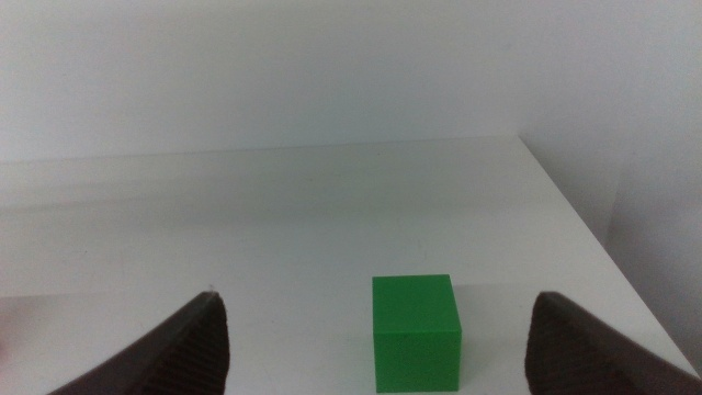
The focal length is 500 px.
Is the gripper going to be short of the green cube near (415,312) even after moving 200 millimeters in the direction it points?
no
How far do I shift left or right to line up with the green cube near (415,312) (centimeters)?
Best guess: 3.1 centimeters to the right.
